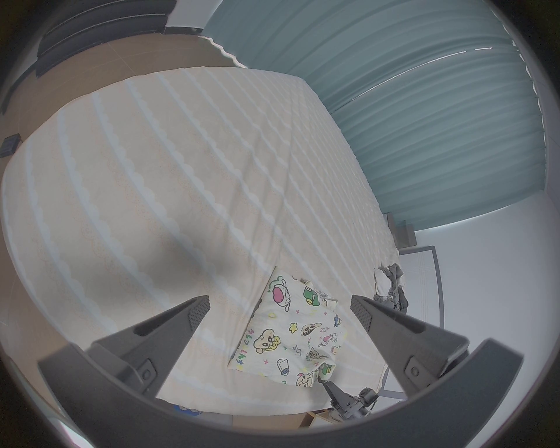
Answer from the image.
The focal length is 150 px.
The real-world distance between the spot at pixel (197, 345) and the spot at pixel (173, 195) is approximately 22.4 centimeters.
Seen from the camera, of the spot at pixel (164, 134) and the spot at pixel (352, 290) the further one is the spot at pixel (352, 290).
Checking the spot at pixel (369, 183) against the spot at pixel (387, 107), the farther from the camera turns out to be the spot at pixel (369, 183).
